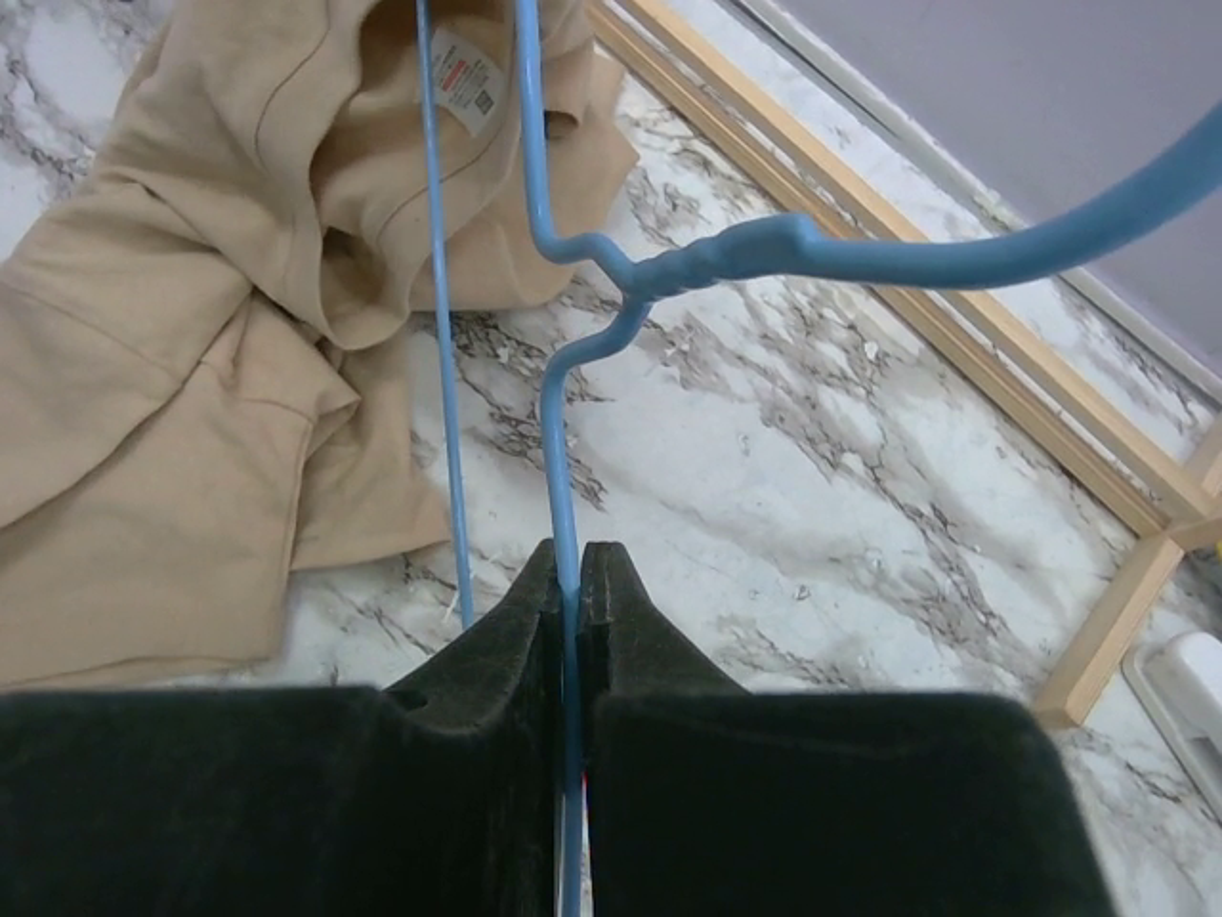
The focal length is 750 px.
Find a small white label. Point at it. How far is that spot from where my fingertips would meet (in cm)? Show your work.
Where the fingertips would meet: pixel (580, 554), depth ≈ 14.9 cm
Small white label: pixel (468, 85), depth ≈ 27.2 cm
Forward = object depth - fingertip depth = 27.2 - 14.9 = 12.3 cm
Right of the fingertips ≈ -4.6 cm
Down from the fingertips ≈ -15.5 cm
Total distance = √(forward² + right² + down²) = √(12.3² + (-4.6)² + (-15.5)²) = 20.3 cm
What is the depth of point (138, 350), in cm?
28.9
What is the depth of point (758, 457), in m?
0.381
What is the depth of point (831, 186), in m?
0.411
